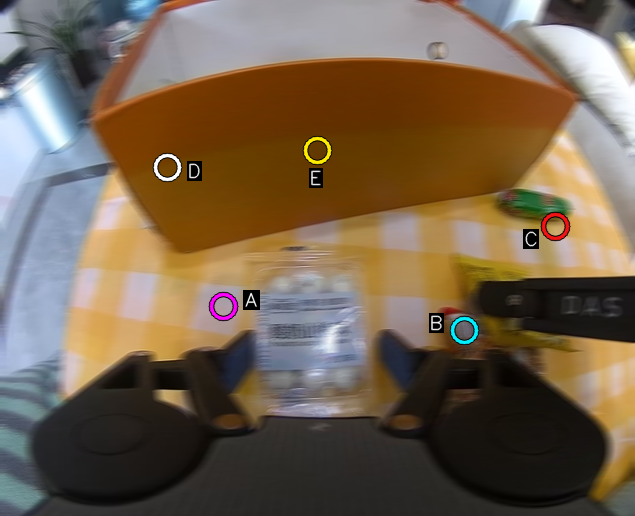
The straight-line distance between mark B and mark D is 169 millimetres.
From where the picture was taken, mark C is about 212 millimetres away.
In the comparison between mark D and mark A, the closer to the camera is mark D.
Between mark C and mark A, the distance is 289 millimetres.
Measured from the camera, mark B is 144 millimetres away.
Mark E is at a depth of 134 millimetres.
